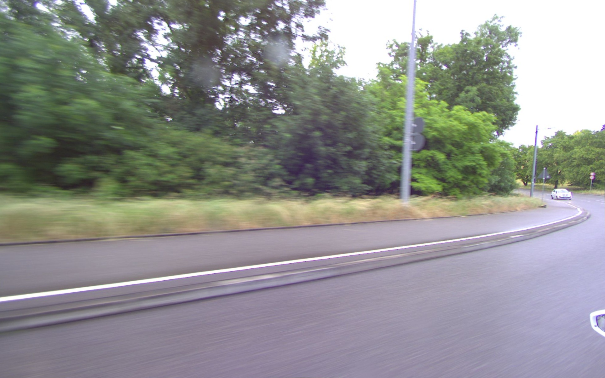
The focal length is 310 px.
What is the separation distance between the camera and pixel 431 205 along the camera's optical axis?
12817mm

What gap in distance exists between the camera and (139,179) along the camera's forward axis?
28.9ft

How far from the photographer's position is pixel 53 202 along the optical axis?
640 centimetres

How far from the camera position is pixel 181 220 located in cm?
704

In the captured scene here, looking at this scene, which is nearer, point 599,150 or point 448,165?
point 448,165

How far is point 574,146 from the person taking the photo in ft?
205

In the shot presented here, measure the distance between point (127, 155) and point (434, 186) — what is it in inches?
518

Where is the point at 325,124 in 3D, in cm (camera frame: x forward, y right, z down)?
(1184, 79, -243)

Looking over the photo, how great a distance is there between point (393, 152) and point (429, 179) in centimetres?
221

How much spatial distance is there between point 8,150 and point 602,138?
280 ft

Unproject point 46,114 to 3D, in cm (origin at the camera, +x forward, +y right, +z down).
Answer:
(721, -600, -172)

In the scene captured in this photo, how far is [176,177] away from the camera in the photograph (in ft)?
31.3

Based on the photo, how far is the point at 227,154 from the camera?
11.3 m

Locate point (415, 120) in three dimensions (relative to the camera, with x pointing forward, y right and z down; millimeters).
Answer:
(11699, 4168, -2559)

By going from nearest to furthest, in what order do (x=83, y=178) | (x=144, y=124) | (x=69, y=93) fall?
(x=69, y=93) < (x=83, y=178) < (x=144, y=124)

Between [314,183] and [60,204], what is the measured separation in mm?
8350

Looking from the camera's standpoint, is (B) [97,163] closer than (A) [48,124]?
No

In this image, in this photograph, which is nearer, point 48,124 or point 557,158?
point 48,124

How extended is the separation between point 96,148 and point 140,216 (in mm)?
3671

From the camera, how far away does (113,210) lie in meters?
6.63

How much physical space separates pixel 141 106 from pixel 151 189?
2632 mm

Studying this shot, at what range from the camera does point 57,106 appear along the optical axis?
7.38 meters

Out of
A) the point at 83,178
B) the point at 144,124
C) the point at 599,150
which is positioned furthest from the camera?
the point at 599,150
